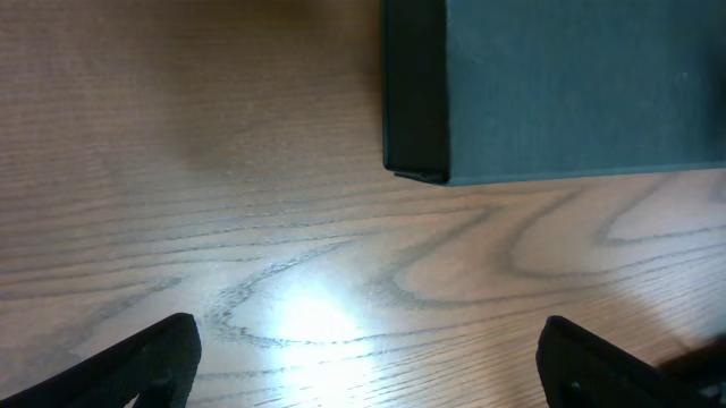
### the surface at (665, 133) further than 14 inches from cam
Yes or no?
No

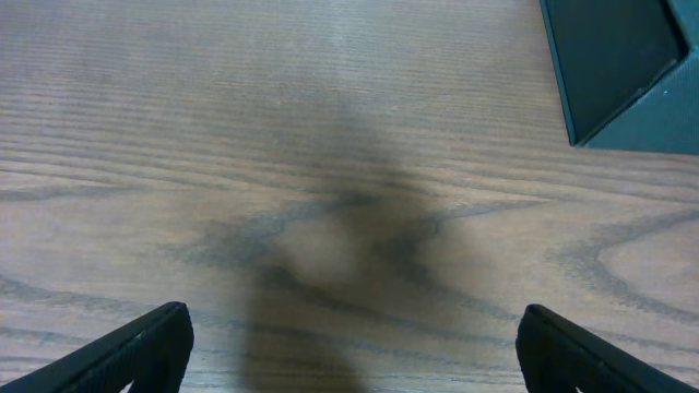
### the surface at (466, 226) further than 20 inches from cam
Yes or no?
No

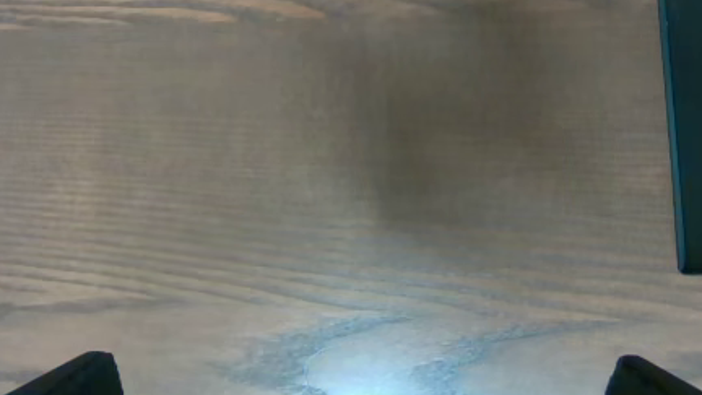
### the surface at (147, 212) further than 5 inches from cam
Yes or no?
Yes

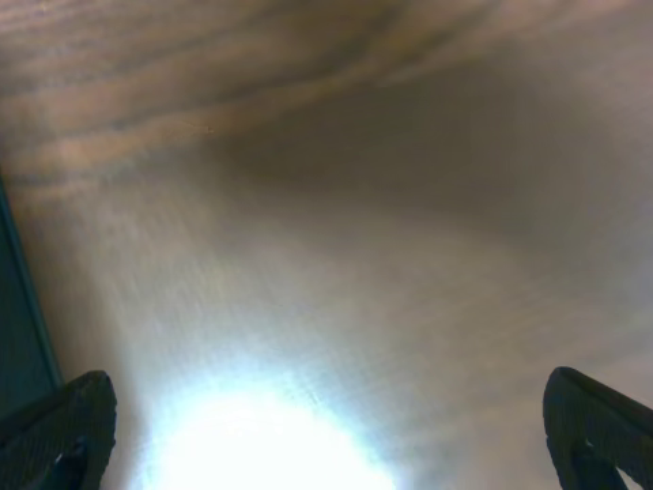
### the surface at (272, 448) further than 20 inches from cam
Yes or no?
No

